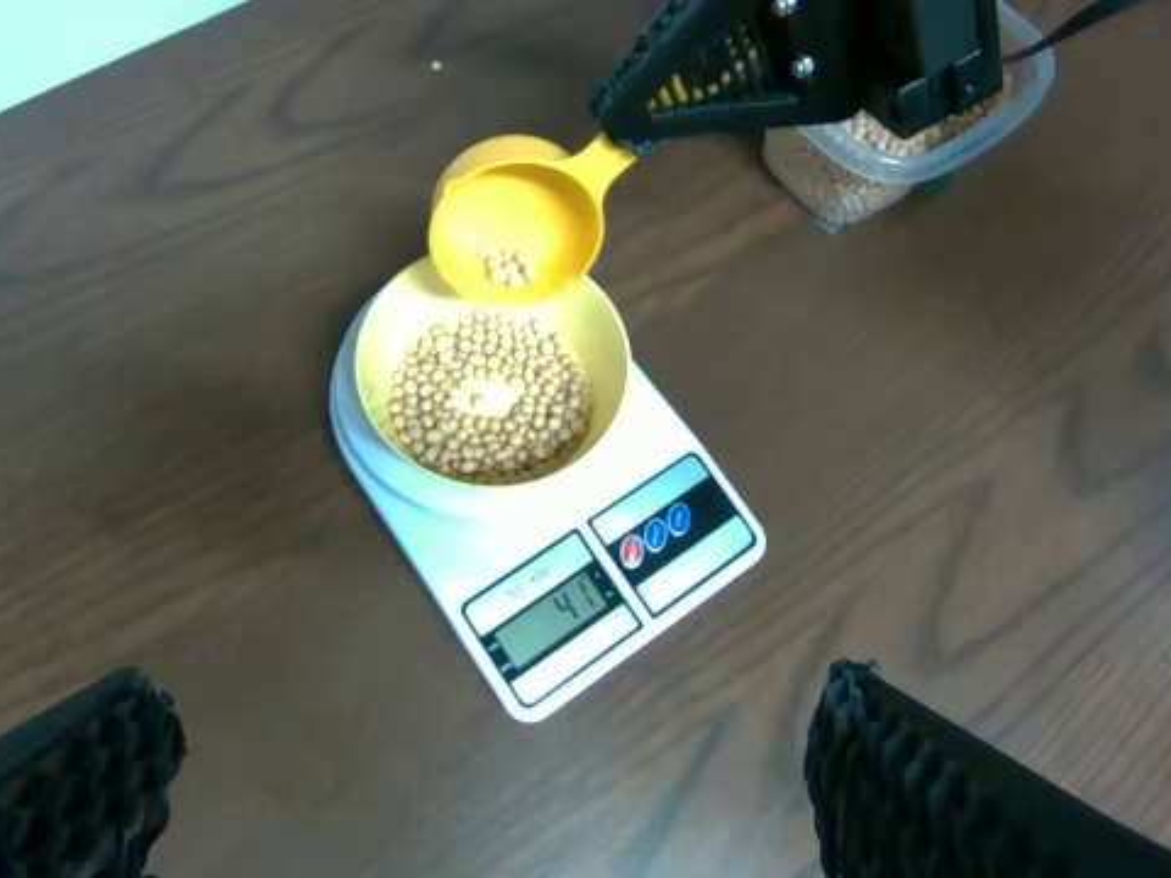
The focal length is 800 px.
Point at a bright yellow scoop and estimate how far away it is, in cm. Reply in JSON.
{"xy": [520, 193], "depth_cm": 28.7}
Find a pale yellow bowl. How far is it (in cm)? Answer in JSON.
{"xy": [415, 303], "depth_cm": 37.3}
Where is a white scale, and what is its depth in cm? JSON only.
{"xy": [562, 581], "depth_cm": 37.4}
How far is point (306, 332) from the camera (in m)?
0.441
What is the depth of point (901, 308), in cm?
46.7
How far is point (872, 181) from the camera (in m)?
0.433
